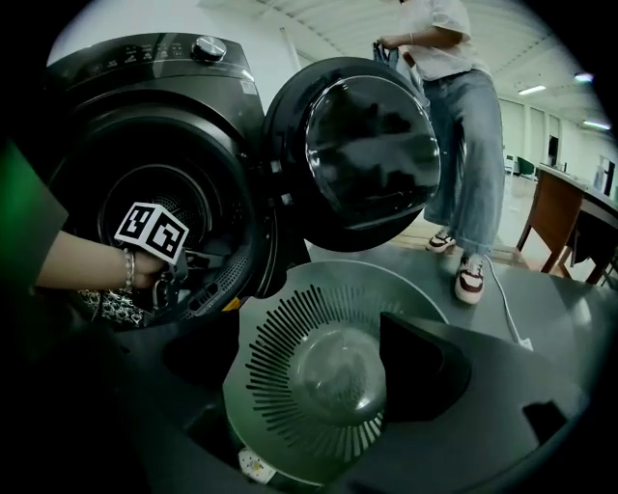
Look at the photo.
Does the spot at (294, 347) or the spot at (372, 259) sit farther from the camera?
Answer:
the spot at (372, 259)
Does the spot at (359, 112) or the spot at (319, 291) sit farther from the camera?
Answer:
the spot at (319, 291)
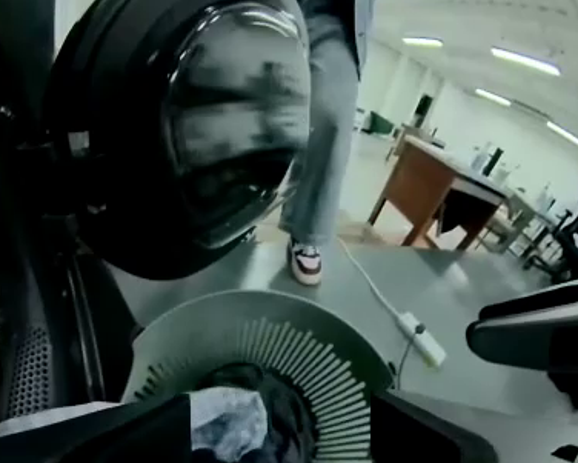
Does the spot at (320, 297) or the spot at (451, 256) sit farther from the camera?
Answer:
the spot at (451, 256)
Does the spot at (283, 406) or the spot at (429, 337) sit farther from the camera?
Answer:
the spot at (429, 337)
